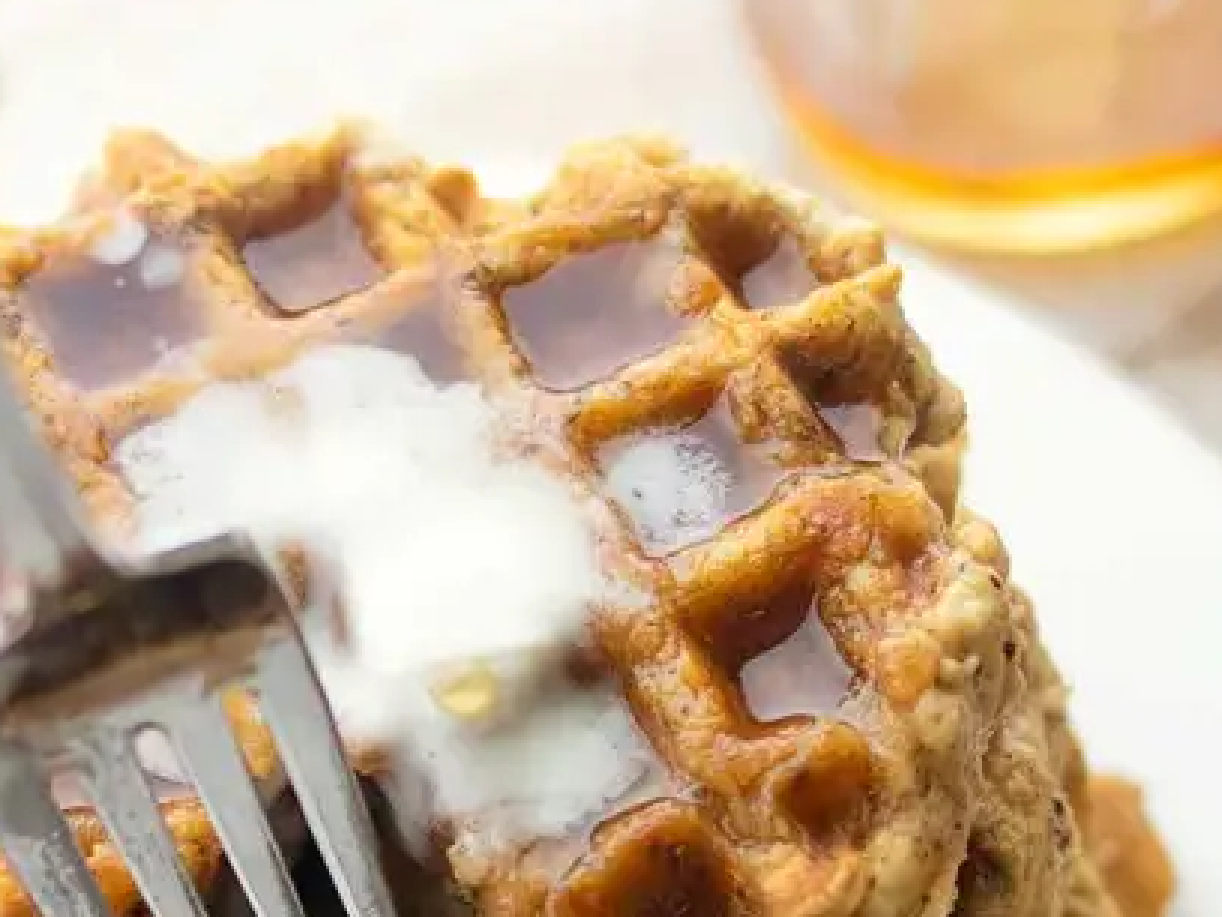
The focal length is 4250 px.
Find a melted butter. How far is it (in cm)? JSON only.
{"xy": [417, 582], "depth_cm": 33.0}
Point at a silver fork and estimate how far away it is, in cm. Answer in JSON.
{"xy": [103, 651], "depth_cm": 27.6}
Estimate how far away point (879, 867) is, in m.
0.314
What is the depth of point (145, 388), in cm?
34.3
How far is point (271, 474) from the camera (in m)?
0.337
